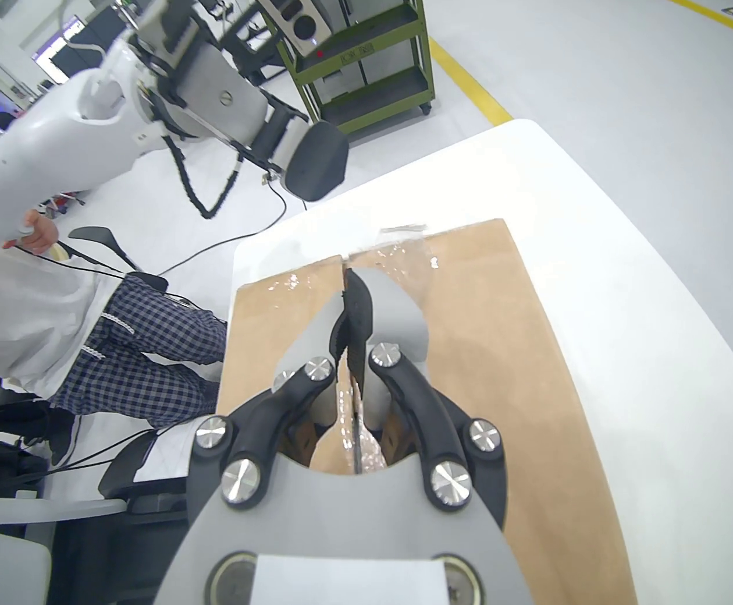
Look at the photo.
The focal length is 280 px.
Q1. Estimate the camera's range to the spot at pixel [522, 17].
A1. 60.9 in

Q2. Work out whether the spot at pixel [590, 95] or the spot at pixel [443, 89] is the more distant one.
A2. the spot at pixel [443, 89]

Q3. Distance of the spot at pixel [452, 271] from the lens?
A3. 7.6 in

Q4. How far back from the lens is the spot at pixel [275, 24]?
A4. 7.2 in

